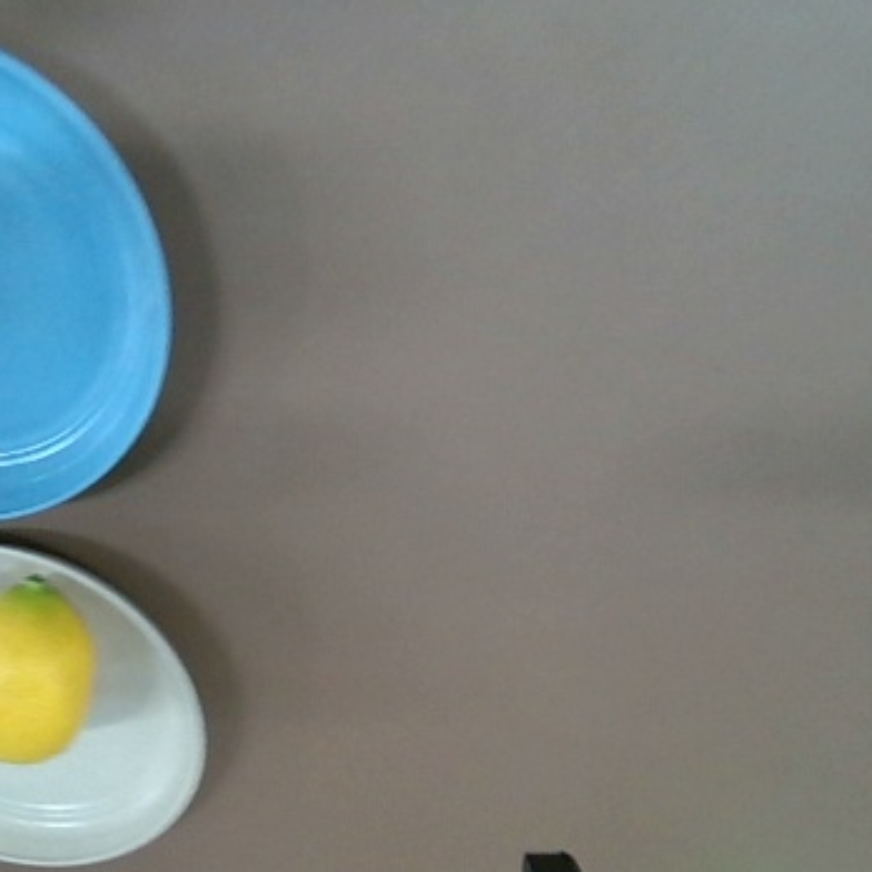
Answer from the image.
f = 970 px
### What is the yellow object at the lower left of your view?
A lemon, possibly a toy one

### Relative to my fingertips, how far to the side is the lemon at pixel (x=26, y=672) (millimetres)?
left by 107mm

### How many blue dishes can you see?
There is one blue dish.

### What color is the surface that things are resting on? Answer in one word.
Gray

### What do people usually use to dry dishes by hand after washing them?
A dish towel

